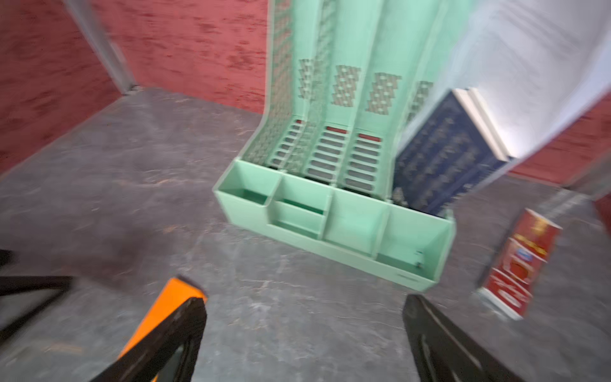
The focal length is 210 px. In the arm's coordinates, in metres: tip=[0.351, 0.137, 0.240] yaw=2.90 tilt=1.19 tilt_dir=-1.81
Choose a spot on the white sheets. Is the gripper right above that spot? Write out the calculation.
White sheets: at (529, 66)
Going straight down, the gripper lands at: (304, 360)
Offset right in the picture ≈ 0.232 m
Offset up in the picture ≈ 0.208 m
Picture right, in the arm's axes = (cos(yaw), sin(yaw)) = (cos(2.90), sin(2.90)) = (-0.971, 0.239)
Picture up, in the arm's axes = (-sin(yaw), cos(yaw)) = (-0.239, -0.971)
Move = offset right × picture right + offset up × picture up = 0.232 × (-0.971, 0.239) + 0.208 × (-0.239, -0.971) = (-0.275, -0.147) m
New position = tip + move = (0.351, 0.137) + (-0.275, -0.147) = (0.076, -0.010) m
Length of the move = √((-0.275)² + (-0.147)²) = 0.312 m
Lined up (within 0.02 m)? 0.312 ≥ 0.02, so no
